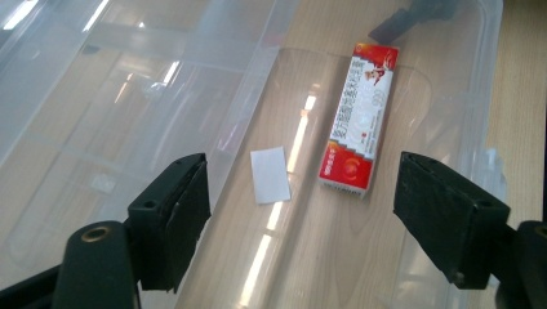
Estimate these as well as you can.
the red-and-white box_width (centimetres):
4
